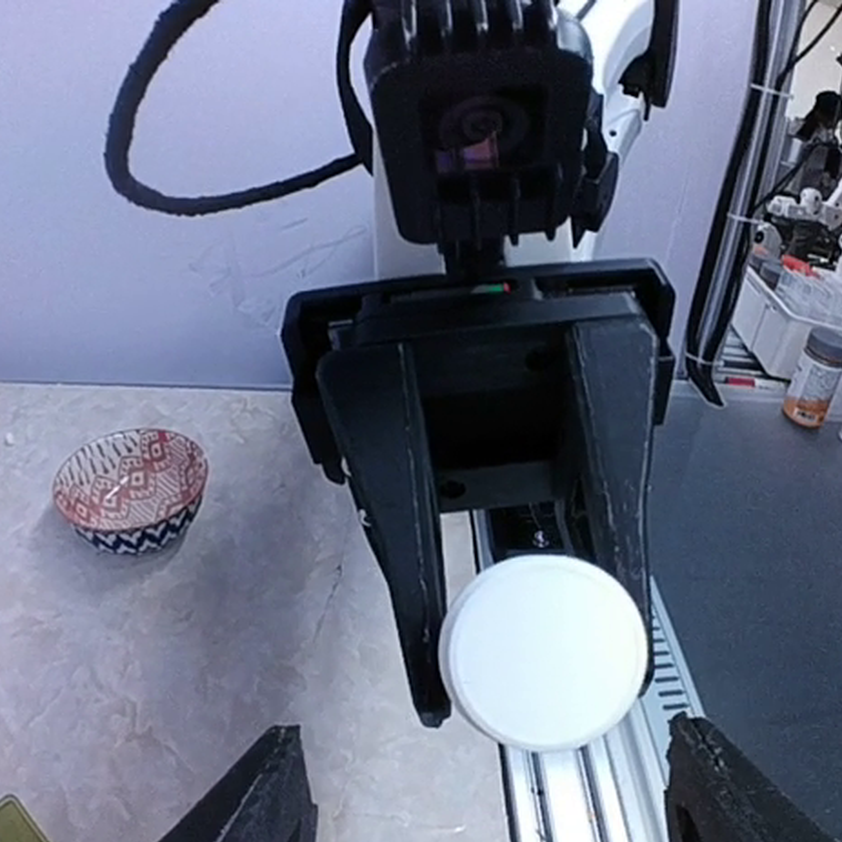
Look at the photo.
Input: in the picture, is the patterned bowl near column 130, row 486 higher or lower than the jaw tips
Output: The patterned bowl near column 130, row 486 is higher in the picture.
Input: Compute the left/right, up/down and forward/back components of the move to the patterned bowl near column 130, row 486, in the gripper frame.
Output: Move 273 mm left, 145 mm down and 326 mm forward.
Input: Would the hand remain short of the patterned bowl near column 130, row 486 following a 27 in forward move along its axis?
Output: no
